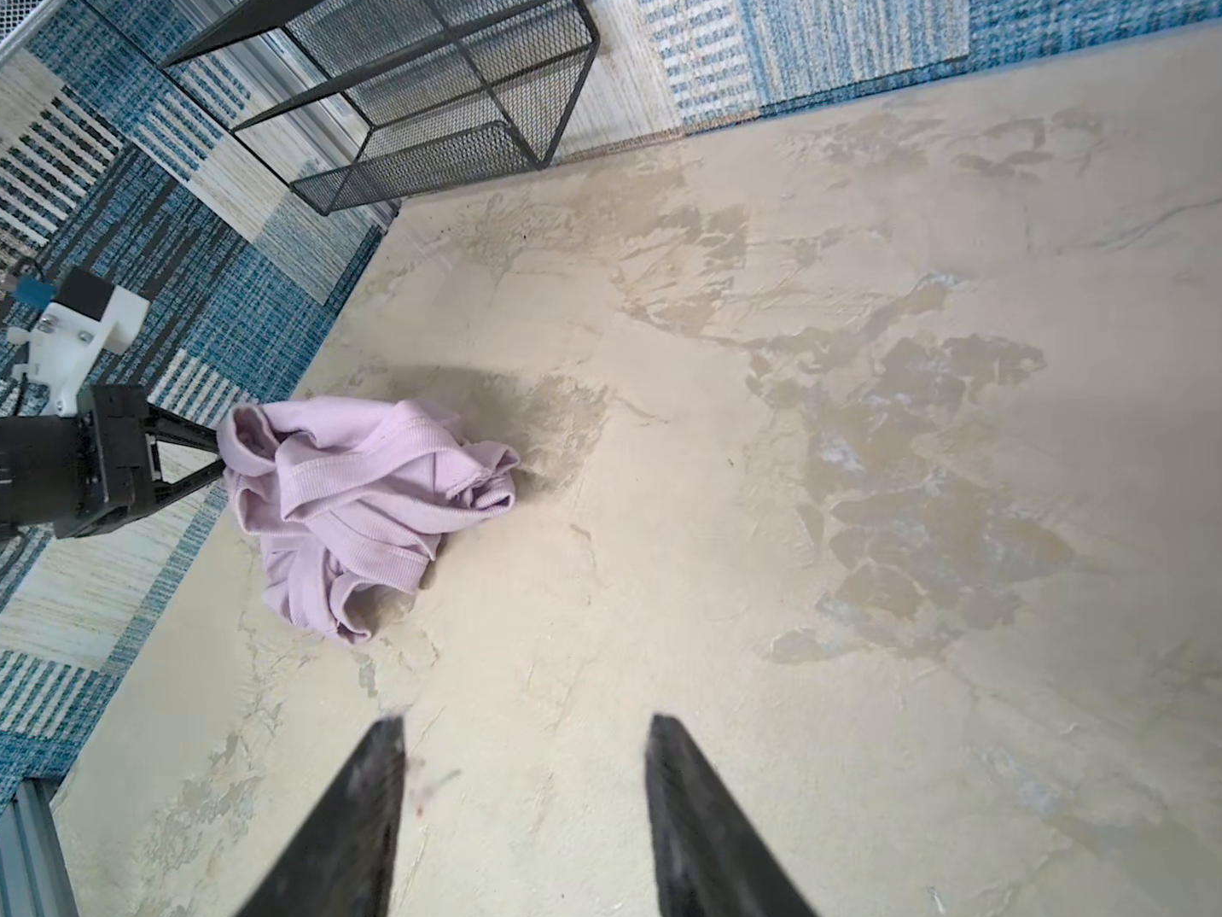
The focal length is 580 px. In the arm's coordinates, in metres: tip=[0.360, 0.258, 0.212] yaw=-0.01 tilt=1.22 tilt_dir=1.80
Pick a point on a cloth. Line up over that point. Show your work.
Cloth: pixel (355, 479)
Going straight down, the gripper lands at: (798, 846)
Offset right in the picture ≈ -0.191 m
Offset up in the picture ≈ 0.182 m
Picture right, in the arm's axes = (cos(yaw), sin(yaw)) = (cos(-0.01), sin(-0.01)) = (1.000, -0.010)
Picture up, in the arm's axes = (-sin(yaw), cos(yaw)) = (0.010, 1.000)
Move = offset right · picture right + offset up · picture up = -0.191 · (1.000, -0.010) + 0.182 · (0.010, 1.000) = (-0.189, 0.184) m
New position = tip + move = (0.360, 0.258) + (-0.189, 0.184) = (0.171, 0.442) m
Length of the move = √((-0.189)² + 0.184²) = 0.264 m
Already lined up (within 0.02 m)? 0.264 ≥ 0.02, so no
